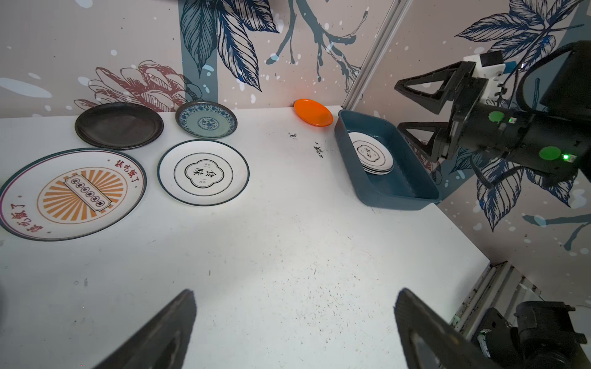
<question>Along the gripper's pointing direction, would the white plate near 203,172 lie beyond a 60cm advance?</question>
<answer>No</answer>
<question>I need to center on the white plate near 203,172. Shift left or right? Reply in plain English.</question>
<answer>With respect to the fingers, the white plate near 203,172 is located on the left.</answer>
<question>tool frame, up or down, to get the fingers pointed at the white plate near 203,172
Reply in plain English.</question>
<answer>In the gripper frame, the vertical direction toward the white plate near 203,172 is down.</answer>
